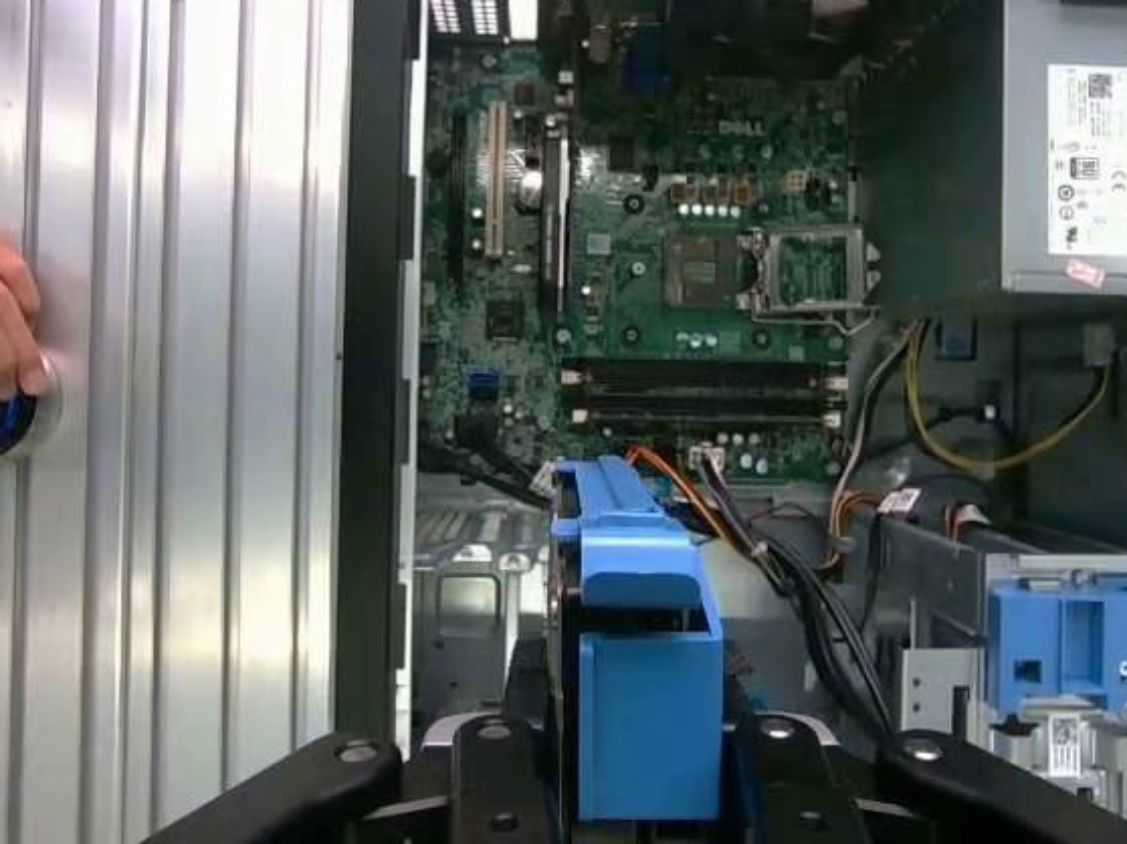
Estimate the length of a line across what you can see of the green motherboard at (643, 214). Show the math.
True size ~ 20.5 cm
Endpoints: (627, 446), (653, 89)
Size in pixels = sqrt((653 - 627)**2 + (446 - 89)**2) = 358 px
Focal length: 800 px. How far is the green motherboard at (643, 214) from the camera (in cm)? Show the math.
Distance from the camera = focal length * true size / size in pixels = 800 * 20.5 / 358 = 45.8 cm
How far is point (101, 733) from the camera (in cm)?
45.7
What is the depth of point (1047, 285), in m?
0.322
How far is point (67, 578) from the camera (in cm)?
45.8
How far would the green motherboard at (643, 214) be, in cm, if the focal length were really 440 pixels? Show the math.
Distance from the camera = focal length * true size / size in pixels = 440 * 20.5 / 358 = 25.2 cm
